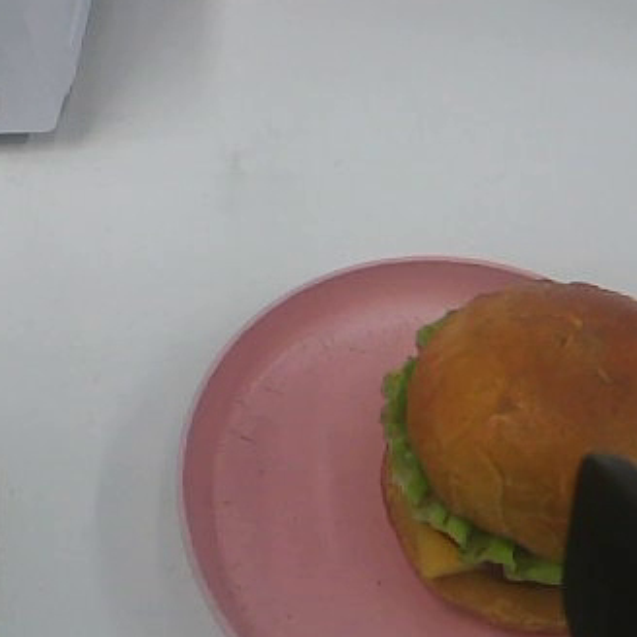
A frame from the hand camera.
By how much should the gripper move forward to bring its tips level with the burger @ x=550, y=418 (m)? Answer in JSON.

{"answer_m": 0.15}

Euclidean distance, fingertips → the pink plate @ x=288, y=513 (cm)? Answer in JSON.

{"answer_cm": 26}

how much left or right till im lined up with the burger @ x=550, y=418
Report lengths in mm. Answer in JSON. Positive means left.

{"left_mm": -82}

